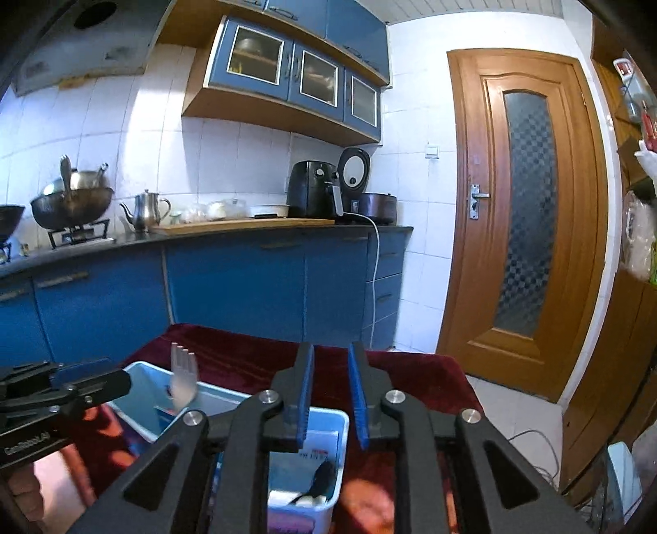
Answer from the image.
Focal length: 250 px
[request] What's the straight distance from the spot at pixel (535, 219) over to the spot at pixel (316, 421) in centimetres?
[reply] Around 129.8 centimetres
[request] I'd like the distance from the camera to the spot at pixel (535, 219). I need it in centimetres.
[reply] Around 87.8 centimetres
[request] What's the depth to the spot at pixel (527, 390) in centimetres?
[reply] Around 97.4 centimetres
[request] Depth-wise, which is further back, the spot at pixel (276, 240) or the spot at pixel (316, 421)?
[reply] The spot at pixel (276, 240)
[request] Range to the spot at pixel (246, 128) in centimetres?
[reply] Around 104.6 centimetres
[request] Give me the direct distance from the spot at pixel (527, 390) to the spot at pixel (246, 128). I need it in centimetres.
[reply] Around 203.9 centimetres
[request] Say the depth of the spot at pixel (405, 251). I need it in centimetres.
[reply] Around 142.6 centimetres
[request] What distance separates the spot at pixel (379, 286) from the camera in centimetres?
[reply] Around 128.1 centimetres
